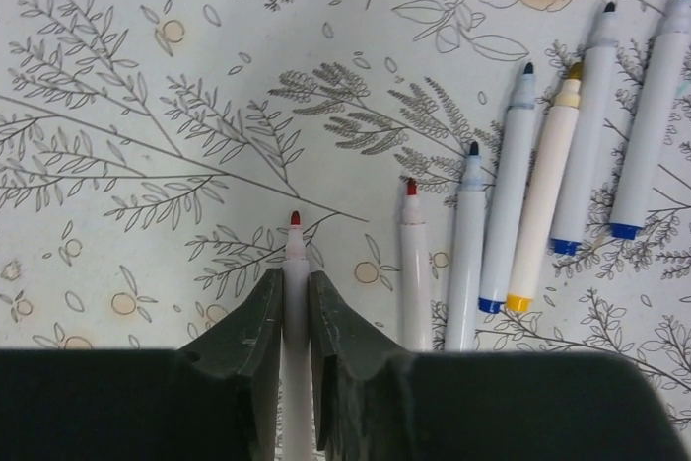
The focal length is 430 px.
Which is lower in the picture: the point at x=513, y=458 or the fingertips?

the point at x=513, y=458

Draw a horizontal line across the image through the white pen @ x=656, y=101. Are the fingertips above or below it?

below

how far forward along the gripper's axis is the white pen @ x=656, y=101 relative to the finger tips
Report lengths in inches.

approx. 1.8 in

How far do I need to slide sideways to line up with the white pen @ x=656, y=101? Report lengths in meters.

right by 0.124 m

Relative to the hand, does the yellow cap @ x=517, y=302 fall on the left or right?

right

